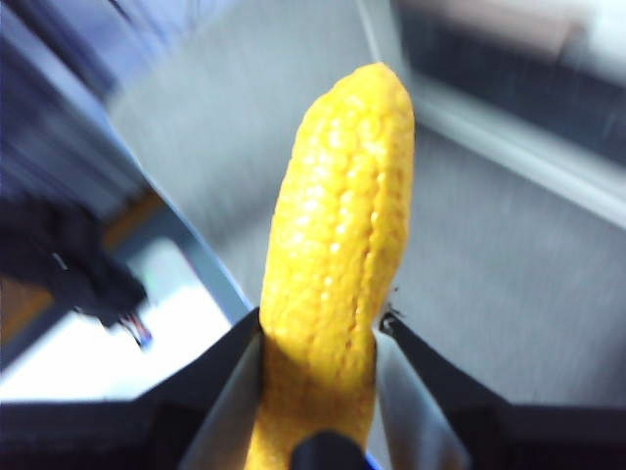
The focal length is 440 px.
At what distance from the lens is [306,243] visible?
0.11 metres

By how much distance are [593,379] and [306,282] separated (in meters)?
0.31

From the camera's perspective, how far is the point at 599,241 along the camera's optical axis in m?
0.37

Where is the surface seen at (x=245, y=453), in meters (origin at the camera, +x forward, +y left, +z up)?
(0.105, 0.018, -0.052)

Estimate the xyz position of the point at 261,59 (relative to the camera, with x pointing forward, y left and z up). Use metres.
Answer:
(0.655, 0.088, 0.258)

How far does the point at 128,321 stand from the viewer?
482mm

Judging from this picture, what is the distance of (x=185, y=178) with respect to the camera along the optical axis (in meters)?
0.58

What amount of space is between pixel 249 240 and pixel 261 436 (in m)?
0.39

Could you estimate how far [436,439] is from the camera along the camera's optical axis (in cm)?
8.0

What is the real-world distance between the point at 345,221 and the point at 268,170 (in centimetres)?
44.8

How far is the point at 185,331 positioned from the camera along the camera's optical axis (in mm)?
459

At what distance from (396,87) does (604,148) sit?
0.919 ft

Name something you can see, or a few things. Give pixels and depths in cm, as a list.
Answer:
- glossy yellow corn cob (337, 263): 10.5 cm

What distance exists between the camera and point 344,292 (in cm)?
10.5

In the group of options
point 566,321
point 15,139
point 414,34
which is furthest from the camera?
point 15,139

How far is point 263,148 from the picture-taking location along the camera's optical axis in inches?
22.16

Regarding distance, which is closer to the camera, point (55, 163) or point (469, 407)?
point (469, 407)

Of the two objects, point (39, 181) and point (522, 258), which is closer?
point (522, 258)
